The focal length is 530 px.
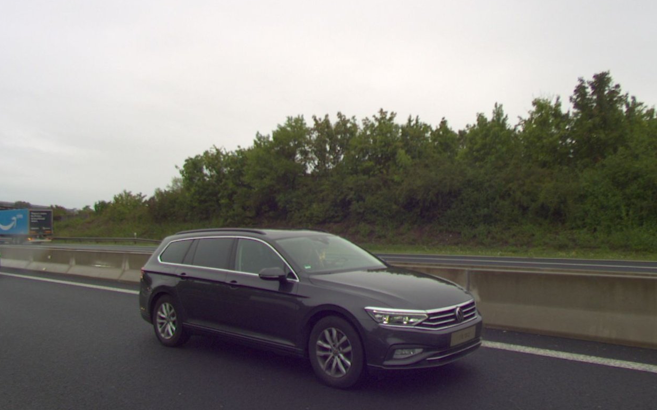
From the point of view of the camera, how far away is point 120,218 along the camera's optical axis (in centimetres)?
6784

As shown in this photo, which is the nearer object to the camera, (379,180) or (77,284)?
(77,284)

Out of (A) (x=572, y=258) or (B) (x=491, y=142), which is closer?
(A) (x=572, y=258)

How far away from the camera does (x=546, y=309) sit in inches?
273

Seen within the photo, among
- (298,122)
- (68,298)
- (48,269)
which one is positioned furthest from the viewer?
(298,122)

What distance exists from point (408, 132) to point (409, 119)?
3276 millimetres

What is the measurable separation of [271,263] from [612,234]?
2619 centimetres

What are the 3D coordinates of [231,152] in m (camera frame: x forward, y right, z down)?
(52.45, -9.52, -5.00)

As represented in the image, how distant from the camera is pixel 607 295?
21.4 ft

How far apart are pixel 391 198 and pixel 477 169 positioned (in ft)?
21.2

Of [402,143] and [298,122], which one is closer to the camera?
[402,143]

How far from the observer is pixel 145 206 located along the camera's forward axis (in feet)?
235

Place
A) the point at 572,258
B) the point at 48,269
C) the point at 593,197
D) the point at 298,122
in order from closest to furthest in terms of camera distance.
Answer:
the point at 48,269 → the point at 572,258 → the point at 593,197 → the point at 298,122

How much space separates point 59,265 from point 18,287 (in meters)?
3.86

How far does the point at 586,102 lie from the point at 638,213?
27.1 ft

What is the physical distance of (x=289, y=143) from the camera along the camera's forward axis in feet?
153

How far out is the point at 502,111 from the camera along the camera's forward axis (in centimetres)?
3625

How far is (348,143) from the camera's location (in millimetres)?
42439

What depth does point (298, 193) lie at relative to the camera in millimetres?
44198

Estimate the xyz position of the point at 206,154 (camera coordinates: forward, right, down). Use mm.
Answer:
(58662, -13434, -5463)

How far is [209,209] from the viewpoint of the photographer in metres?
54.1

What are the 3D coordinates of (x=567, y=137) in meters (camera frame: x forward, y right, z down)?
(34.29, 15.65, -4.27)

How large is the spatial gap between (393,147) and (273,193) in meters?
12.2
